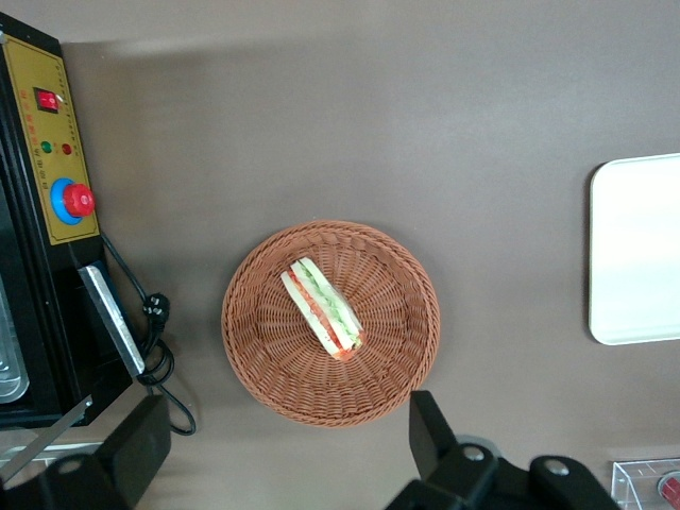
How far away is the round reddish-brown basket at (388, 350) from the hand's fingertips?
44.4 cm
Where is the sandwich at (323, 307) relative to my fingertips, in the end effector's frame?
left: 1.0 cm, then down: 6.1 cm, then forward: 33.5 cm
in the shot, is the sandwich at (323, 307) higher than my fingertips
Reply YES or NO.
YES
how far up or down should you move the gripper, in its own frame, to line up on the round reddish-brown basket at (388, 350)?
down: 14.7 cm
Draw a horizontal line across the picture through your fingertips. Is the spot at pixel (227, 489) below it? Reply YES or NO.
YES
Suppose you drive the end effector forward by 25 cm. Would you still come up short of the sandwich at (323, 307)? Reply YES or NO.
YES
